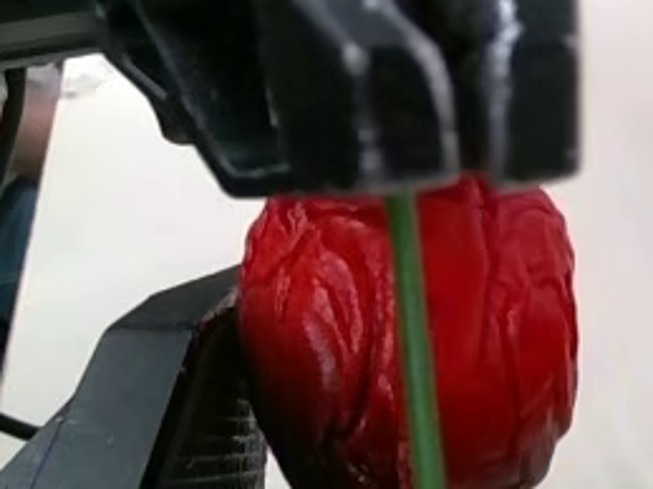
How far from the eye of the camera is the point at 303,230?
2.97 inches

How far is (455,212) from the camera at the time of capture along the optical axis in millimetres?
76

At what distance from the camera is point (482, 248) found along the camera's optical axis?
76 mm

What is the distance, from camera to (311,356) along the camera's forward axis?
7.4 centimetres

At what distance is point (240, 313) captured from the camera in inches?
3.13

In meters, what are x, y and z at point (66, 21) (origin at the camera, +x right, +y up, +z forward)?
(-0.028, 0.025, 0.112)

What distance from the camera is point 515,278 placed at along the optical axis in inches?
2.98

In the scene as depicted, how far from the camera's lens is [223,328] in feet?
0.278

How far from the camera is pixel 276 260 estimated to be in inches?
3.01

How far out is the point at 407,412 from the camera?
0.071 metres
